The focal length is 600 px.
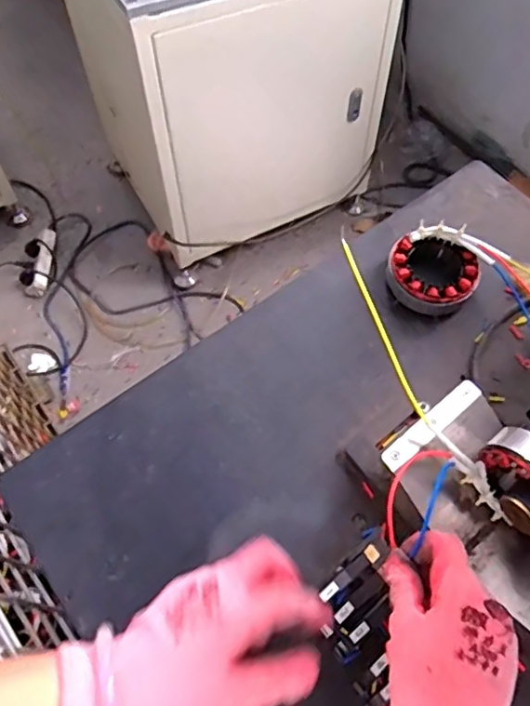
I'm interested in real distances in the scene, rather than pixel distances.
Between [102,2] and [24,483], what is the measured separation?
0.979 metres

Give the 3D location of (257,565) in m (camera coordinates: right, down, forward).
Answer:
(-0.004, 0.137, 0.409)

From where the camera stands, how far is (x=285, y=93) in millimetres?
1154

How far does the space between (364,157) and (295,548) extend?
1115 mm

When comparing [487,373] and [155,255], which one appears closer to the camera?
[487,373]

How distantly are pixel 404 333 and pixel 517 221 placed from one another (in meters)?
0.197

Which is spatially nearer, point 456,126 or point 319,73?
point 319,73

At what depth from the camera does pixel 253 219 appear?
138.7cm

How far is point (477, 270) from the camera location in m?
0.557

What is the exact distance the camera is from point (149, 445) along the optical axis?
520 mm

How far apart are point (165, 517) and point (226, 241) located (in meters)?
0.980

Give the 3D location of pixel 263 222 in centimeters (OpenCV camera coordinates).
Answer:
(-0.3, -31.0, 140.0)

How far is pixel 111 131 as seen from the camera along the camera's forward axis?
1.410 meters

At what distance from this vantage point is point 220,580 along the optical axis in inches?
15.84

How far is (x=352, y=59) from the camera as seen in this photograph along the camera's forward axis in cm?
114.1

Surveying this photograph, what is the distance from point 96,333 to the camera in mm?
1462

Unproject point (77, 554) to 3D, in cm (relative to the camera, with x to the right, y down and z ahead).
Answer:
(-14.1, 15.1, 48.5)

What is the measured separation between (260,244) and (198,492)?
42.40 inches

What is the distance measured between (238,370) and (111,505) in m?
0.150

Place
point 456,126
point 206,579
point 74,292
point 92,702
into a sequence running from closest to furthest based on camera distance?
point 92,702 → point 206,579 → point 74,292 → point 456,126

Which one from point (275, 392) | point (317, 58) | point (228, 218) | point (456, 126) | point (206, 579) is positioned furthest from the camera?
point (456, 126)

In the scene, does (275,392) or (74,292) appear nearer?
(275,392)

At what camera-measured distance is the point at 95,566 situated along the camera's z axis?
483 millimetres
